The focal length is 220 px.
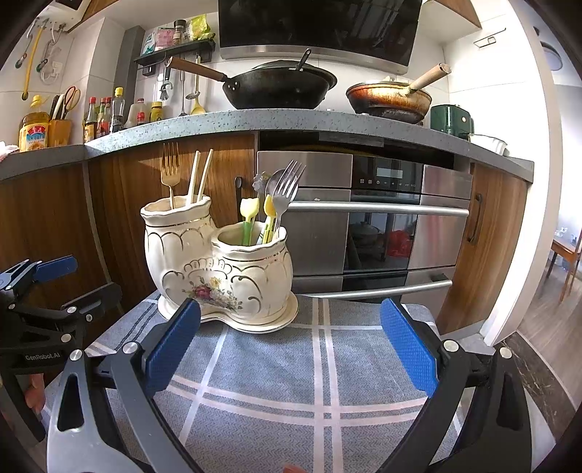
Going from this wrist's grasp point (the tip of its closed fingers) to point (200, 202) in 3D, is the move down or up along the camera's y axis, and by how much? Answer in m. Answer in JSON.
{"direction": "up", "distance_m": 0.074}

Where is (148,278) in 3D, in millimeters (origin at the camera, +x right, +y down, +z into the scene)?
(-373, 107, 511)

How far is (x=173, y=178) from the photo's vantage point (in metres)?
0.263

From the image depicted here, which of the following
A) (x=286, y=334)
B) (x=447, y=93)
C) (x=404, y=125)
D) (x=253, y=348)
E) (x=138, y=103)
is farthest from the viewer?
(x=447, y=93)

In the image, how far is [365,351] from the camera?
0.721 feet

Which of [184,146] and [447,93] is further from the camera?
[447,93]

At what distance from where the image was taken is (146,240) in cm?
21.0

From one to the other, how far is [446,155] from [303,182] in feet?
1.595

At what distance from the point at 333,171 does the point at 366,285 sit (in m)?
0.303

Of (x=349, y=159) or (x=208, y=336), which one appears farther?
(x=349, y=159)

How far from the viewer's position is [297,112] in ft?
1.232

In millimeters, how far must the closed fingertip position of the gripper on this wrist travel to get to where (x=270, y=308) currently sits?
109

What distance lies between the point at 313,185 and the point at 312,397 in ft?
1.273

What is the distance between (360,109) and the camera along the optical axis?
0.662 m

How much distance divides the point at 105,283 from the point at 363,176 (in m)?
0.763

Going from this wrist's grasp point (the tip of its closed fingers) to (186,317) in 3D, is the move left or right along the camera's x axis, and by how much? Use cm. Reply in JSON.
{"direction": "left", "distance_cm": 4.9}

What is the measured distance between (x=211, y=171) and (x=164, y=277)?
11.38 inches

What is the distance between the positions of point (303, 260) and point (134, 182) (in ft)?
1.469

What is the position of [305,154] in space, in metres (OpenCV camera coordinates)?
(0.036, -0.171, 0.434)

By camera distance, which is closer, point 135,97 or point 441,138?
point 441,138

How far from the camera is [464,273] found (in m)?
0.571

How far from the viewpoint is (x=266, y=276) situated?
213mm

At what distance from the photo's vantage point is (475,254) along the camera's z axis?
1.804ft

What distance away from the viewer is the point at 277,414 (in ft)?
0.498

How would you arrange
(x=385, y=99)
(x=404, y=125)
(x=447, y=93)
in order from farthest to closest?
(x=447, y=93) → (x=385, y=99) → (x=404, y=125)

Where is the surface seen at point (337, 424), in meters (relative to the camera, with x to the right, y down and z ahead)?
(0.042, 0.159, 0.140)

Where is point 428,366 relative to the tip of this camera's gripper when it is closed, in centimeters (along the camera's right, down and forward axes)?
(4.9, 0.9, -7.1)
